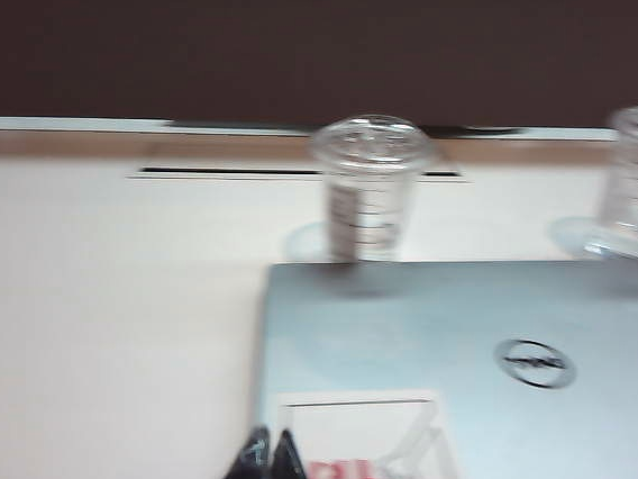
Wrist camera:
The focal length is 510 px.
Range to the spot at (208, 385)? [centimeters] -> 30.5 cm
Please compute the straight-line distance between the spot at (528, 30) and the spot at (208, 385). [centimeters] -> 60.2 cm
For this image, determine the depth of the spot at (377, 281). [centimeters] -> 37.7 cm
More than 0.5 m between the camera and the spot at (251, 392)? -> nope
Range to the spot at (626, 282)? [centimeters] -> 38.7 cm
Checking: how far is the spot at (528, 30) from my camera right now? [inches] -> 25.9 in
